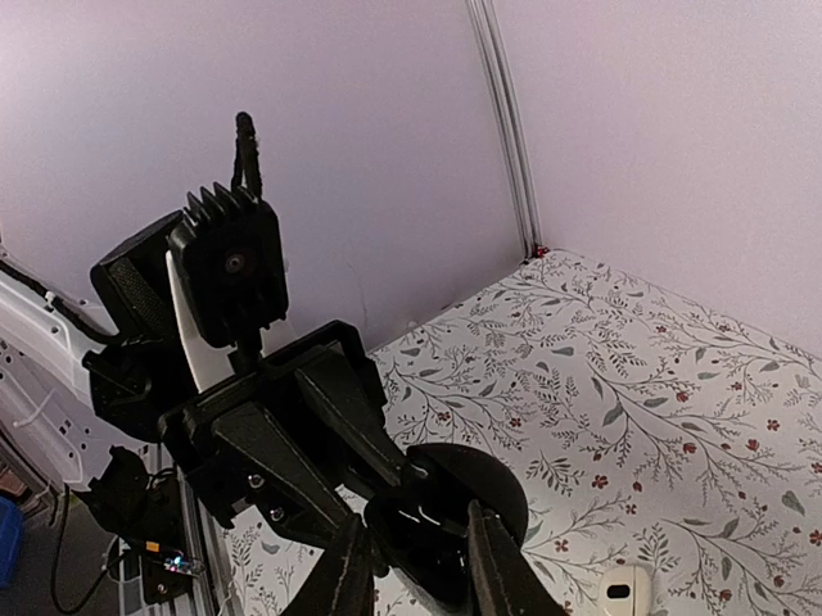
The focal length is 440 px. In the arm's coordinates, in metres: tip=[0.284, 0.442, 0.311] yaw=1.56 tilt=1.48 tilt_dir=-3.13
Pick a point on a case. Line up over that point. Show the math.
Case: pixel (430, 546)
Where the gripper would land: (439, 564)
Error right in the picture ≈ -0.002 m
Error up in the picture ≈ 0.007 m
Picture right, in the arm's axes = (cos(yaw), sin(yaw)) = (cos(1.56), sin(1.56)) = (0.011, 1.000)
Picture up, in the arm's axes = (-sin(yaw), cos(yaw)) = (-1.000, 0.011)
Move = error right × picture right + error up × picture up = -0.002 × (0.011, 1.000) + 0.007 × (-1.000, 0.011) = (-0.007, -0.002) m
Goal = tip + move = (0.284, 0.442) + (-0.007, -0.002) = (0.277, 0.440) m
Distance to move = √((-0.007)² + (-0.002)²) = 0.007 m
Lined up before moving (within 0.02 m)? 0.007 < 0.02, so yes
